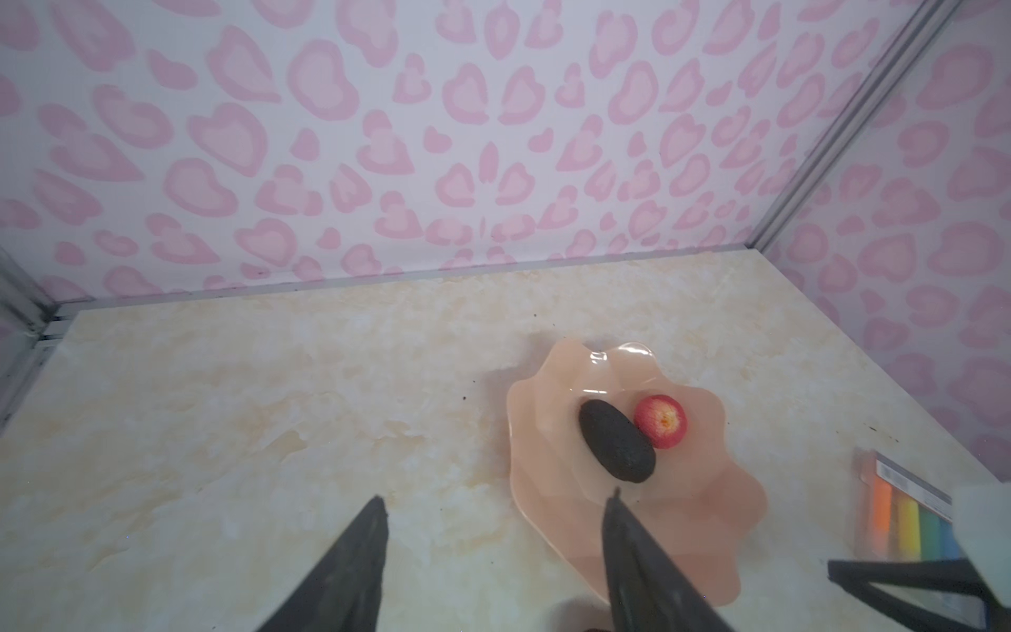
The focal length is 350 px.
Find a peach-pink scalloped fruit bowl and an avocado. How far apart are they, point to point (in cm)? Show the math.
Peach-pink scalloped fruit bowl: at (700, 503), depth: about 35.4 cm
Avocado: at (619, 444), depth: about 36.4 cm
Gap across the image: about 9.4 cm
Depth gap = 36.4 - 35.4 = 1.0 cm
Distance = sqrt(gap across the image^2 + depth gap^2) = sqrt(9.4^2 + 1.0^2) = 9.5 cm
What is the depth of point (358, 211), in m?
0.494
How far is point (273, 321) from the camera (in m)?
0.474
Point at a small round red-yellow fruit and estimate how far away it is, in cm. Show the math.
Location: (661, 420)
Edges: (644, 433), (680, 404)
Size in pixels = sqrt((680 - 644)^2 + (433 - 404)^2) = 46 px
Real size: about 4.7 cm
Depth = focal length * real size / size in pixels = 350 * 4.7 / 46 = 35.8 cm
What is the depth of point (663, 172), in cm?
57.7
